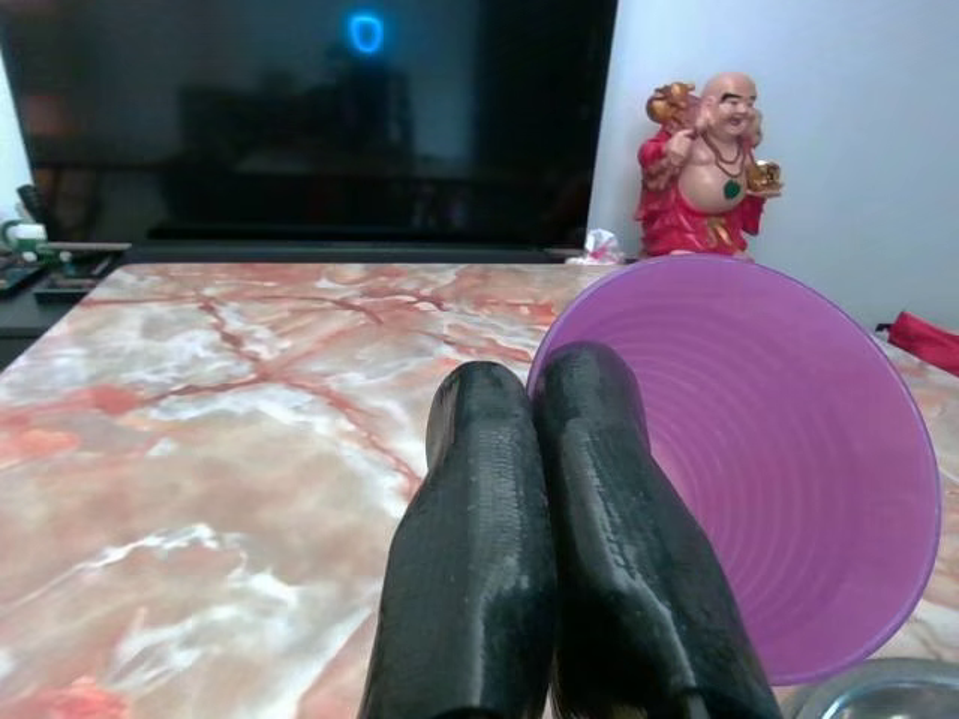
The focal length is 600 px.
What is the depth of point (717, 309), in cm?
13.0
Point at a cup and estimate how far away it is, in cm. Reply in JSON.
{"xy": [764, 448], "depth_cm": 13.8}
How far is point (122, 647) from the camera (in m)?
0.259
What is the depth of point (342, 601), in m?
0.291
